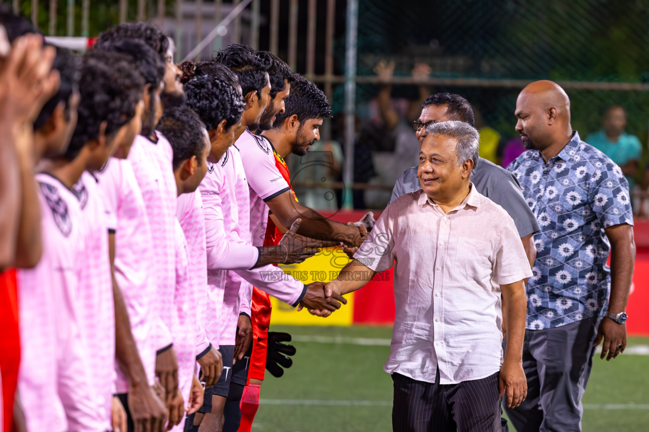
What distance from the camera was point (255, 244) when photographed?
27.5ft

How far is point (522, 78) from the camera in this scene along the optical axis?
61.4 ft

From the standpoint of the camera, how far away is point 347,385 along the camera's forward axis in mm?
12625

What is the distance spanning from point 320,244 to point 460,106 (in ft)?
4.06

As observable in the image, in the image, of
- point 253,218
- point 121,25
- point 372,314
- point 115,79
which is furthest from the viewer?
point 372,314

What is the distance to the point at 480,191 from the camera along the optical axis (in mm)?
7793

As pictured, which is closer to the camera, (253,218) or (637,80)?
(253,218)

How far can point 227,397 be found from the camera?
7.81 metres

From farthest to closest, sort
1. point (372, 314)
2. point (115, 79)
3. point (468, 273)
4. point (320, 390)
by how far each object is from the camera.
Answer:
point (372, 314) > point (320, 390) > point (468, 273) > point (115, 79)

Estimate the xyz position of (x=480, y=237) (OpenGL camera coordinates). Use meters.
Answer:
(0.72, -0.10, -6.79)

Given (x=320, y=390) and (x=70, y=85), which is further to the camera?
(x=320, y=390)

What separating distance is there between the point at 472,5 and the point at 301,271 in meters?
6.68

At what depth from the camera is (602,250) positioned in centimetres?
906

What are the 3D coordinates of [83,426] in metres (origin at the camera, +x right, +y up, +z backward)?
(-0.66, -0.58, -4.02)

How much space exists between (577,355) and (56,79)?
5.85 metres

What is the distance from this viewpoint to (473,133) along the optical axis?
7.05m

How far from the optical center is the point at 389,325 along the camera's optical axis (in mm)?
16781

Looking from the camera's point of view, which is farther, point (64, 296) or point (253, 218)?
point (253, 218)

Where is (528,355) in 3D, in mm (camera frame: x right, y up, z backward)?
(1261, -861, -9070)

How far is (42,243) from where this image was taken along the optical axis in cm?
374

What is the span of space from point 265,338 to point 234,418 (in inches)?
27.3

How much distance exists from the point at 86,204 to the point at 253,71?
136 inches

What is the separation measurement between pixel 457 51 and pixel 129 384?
14.3 meters
